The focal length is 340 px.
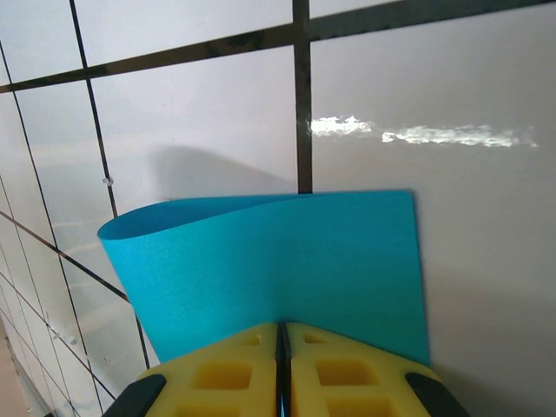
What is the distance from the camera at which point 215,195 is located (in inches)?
3.80

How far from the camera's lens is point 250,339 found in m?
0.078

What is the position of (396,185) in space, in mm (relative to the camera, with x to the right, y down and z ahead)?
(21, -5, 62)

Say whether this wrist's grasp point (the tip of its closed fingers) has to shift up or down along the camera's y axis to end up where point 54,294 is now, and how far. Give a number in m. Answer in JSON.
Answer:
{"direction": "down", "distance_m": 0.028}

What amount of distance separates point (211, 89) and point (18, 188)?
23.1 cm

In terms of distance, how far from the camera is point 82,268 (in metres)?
0.196

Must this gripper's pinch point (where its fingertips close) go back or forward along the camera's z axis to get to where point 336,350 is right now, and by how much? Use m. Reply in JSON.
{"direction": "back", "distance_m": 0.021}

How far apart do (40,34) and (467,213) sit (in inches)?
6.91

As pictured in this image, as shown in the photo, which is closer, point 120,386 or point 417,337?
point 417,337

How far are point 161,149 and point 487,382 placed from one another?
0.333 ft

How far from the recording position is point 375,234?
0.066 meters

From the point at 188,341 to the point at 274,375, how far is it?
1.83 inches

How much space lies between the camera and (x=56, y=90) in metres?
0.150

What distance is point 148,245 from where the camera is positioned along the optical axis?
0.293ft

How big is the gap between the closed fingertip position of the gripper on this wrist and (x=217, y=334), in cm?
1.9

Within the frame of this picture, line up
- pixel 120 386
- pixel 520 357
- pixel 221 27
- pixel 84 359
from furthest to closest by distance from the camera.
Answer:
pixel 84 359, pixel 120 386, pixel 221 27, pixel 520 357

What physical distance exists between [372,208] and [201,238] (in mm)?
42

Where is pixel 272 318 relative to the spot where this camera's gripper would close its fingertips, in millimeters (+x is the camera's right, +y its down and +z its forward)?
(-3, -7, -6)

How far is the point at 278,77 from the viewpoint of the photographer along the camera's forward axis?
72mm

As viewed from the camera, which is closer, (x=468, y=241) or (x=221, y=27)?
(x=468, y=241)

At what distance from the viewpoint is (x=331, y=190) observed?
7.1 cm

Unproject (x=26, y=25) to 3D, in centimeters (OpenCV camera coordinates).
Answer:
(-11.2, -8.3, 15.1)

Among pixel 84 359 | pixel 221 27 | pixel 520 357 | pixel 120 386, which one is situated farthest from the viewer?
pixel 84 359

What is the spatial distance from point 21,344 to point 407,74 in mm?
613

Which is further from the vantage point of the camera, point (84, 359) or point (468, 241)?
point (84, 359)

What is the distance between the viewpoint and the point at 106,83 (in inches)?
4.70

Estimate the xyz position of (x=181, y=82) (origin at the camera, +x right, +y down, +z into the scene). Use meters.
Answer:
(-0.026, -0.035, 0.093)
